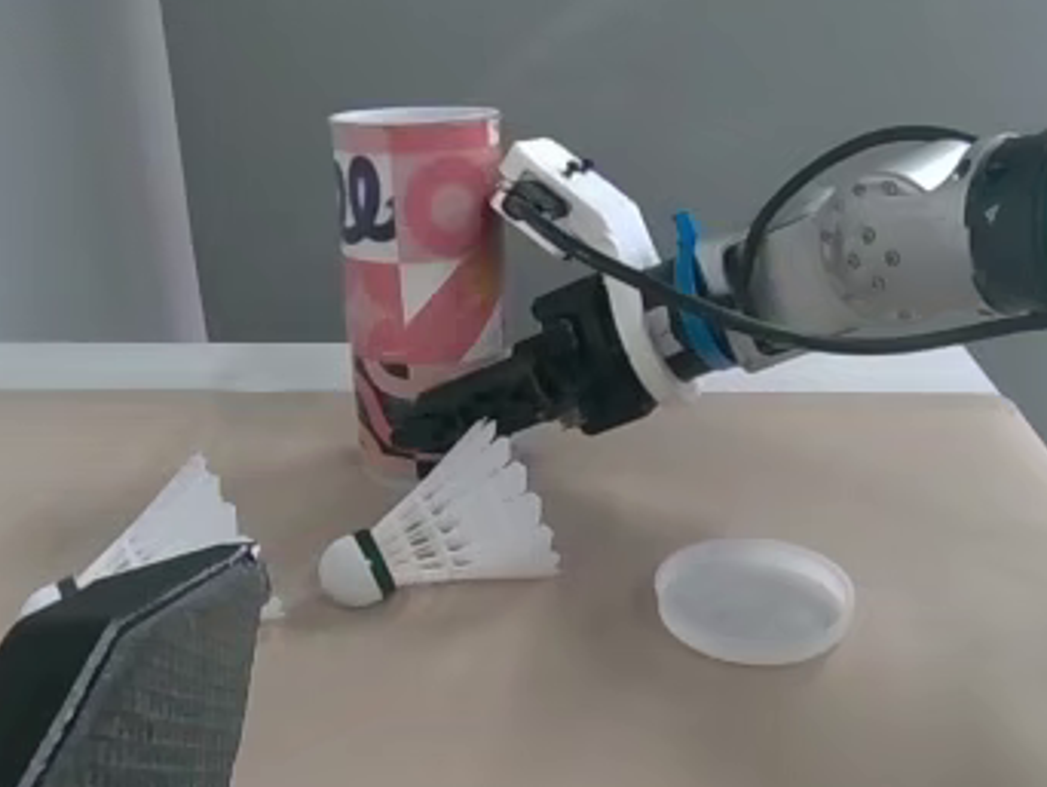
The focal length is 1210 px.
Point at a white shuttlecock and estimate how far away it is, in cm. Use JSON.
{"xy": [472, 515], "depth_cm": 44.3}
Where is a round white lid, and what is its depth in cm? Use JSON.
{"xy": [757, 601], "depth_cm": 44.1}
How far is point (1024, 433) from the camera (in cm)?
60.5
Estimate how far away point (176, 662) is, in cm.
7.9
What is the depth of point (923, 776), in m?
0.349
